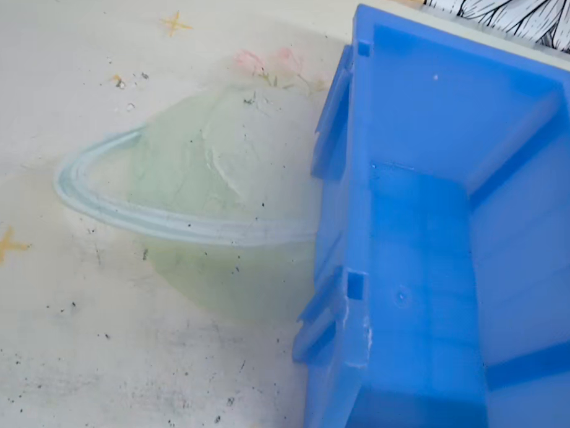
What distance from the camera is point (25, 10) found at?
0.363 m

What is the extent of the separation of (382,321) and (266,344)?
0.278ft

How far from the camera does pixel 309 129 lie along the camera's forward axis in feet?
1.165

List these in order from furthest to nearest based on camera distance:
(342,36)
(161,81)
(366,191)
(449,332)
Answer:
1. (342,36)
2. (161,81)
3. (449,332)
4. (366,191)

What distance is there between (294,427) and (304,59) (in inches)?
11.59

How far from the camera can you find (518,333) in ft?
0.838

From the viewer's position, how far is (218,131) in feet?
1.108

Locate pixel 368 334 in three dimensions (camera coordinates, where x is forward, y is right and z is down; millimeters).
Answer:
(161, 34, 45)

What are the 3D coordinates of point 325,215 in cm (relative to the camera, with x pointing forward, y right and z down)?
(29.1, 2.9, 0.2)

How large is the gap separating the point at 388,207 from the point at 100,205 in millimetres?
210

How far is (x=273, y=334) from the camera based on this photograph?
268 mm

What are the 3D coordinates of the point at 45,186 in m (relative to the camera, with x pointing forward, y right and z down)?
(0.291, -0.155, -0.015)

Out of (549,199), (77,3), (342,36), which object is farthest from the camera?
(342,36)

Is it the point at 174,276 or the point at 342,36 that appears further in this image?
the point at 342,36

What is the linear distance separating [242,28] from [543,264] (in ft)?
1.022

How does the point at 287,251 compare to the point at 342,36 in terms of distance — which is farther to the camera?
the point at 342,36

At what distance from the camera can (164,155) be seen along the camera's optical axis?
319 mm

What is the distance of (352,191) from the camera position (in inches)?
7.68

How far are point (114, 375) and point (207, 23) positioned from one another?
0.289 metres

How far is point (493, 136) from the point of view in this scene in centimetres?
31.3

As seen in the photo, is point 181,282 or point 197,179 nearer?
point 181,282

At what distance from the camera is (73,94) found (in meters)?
0.331

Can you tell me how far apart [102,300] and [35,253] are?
0.050m
